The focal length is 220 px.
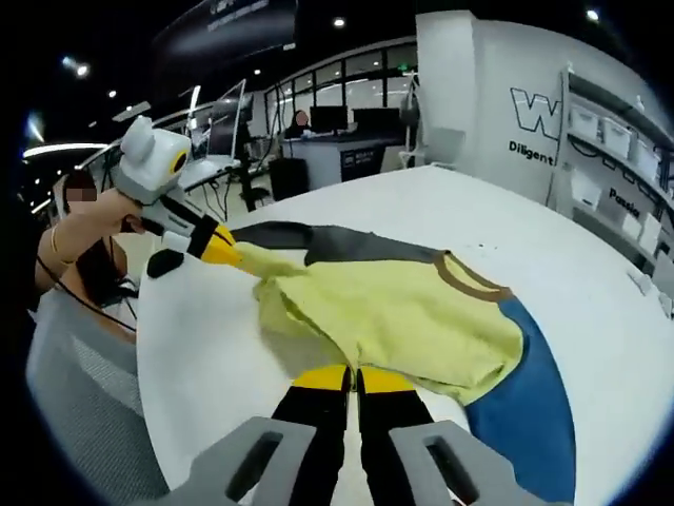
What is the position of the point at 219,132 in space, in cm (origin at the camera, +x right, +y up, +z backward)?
(-41.4, 41.8, -52.5)

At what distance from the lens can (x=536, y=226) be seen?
465 mm

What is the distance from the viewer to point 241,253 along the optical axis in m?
0.235

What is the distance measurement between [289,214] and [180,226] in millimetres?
338

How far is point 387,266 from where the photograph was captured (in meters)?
0.331

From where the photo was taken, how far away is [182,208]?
0.197 meters

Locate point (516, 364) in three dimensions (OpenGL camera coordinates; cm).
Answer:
(18.6, -11.2, -17.7)

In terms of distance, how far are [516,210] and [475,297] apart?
50.9cm

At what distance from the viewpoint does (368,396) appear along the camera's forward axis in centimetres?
7.4

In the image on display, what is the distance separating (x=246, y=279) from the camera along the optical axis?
1.041 feet

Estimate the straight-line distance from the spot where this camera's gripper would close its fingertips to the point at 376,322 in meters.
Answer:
0.123

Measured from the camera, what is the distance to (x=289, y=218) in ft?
1.592

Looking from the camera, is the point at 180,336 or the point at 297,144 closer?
the point at 180,336

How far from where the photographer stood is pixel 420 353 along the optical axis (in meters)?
0.212

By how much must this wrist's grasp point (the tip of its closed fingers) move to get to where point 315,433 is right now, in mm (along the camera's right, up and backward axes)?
(-22, 5, 76)

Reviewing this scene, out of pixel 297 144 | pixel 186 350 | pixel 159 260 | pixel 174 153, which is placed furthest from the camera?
pixel 297 144

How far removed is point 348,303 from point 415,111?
245.7 centimetres

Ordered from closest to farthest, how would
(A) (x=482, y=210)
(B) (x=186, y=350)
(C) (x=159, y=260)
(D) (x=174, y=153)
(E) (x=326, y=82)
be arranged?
(D) (x=174, y=153) < (B) (x=186, y=350) < (C) (x=159, y=260) < (A) (x=482, y=210) < (E) (x=326, y=82)

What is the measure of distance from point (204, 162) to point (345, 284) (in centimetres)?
72.6

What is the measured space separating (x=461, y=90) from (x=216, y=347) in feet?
8.593

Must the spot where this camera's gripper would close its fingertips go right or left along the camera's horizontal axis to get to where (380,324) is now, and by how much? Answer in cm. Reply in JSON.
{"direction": "right", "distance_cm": 2.4}

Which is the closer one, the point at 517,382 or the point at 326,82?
the point at 517,382

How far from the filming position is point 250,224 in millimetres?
476

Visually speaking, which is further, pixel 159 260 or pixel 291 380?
pixel 159 260

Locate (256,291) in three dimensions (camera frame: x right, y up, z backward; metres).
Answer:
(-0.130, -0.038, -0.288)

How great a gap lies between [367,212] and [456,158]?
1774mm

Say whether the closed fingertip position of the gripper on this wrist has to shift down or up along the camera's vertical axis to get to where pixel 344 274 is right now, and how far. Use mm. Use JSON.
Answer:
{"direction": "up", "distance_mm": 40}
